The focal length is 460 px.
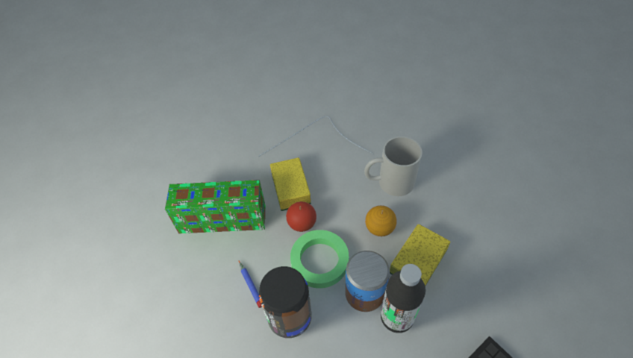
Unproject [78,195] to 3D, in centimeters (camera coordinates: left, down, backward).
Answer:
(53.0, 3.6, -103.3)

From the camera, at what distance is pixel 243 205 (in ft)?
2.907

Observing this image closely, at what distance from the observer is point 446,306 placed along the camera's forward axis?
0.859 metres

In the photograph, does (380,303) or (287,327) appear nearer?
(287,327)

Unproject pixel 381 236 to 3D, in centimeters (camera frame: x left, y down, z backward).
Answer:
(-13.0, 11.3, -92.3)

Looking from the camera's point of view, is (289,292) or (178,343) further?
(178,343)

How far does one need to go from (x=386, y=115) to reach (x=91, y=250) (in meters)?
0.725

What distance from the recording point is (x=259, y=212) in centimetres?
91.0

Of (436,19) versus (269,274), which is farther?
(436,19)

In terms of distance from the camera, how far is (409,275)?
0.693 meters

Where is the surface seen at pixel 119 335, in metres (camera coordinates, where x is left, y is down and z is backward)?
(0.359, 0.287, -0.848)

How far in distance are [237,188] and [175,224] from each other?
0.153 m

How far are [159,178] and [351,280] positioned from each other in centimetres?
52.4

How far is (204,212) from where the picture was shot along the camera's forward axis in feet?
2.963

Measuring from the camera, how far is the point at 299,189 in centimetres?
97.3

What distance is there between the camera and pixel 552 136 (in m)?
1.085

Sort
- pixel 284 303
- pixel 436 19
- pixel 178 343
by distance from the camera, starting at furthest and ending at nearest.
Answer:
pixel 436 19, pixel 178 343, pixel 284 303

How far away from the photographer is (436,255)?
0.880m

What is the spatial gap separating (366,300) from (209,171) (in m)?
0.476

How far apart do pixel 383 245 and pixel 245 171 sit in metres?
0.352

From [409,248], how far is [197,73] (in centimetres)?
74.5

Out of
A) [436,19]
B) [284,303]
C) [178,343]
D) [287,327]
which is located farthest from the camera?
[436,19]

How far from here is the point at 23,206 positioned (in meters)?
1.019
